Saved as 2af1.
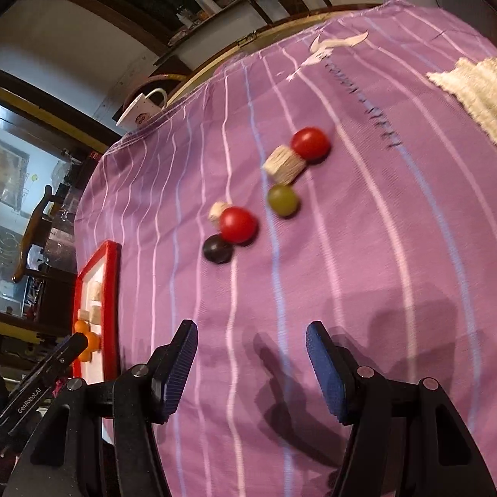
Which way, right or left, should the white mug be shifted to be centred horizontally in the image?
Right
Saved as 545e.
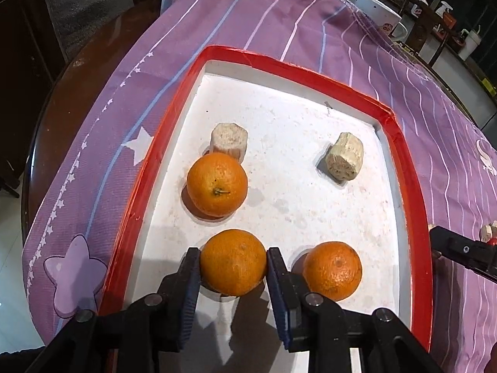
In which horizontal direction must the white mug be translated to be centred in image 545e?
Left
